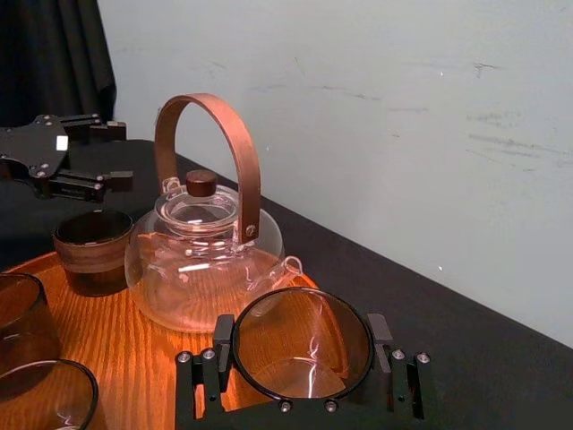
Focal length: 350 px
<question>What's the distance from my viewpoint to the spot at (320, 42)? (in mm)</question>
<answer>Approx. 423 mm.</answer>
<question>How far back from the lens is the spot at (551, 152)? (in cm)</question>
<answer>Approx. 29.0 cm.</answer>
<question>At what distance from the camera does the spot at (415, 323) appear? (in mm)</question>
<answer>Approx. 325 mm.</answer>
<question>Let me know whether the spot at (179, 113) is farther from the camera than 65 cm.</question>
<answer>No.</answer>
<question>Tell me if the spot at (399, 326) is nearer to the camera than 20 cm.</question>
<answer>No.</answer>
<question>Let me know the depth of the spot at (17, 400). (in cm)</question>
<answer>Approx. 19.7 cm.</answer>
